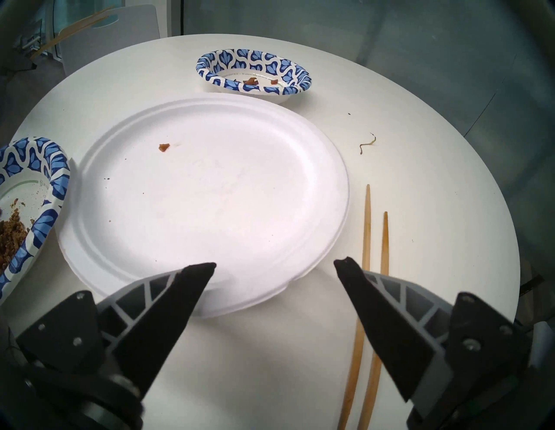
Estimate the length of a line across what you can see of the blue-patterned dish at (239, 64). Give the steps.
True size ≈ 17.3 cm
Edges: (196, 64), (311, 80)
Size in the image = sqrt((311 - 196)^2 + (80 - 64)^2) = 116 px
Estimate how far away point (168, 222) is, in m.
0.16
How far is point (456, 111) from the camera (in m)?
0.59
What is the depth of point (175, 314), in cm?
8.1
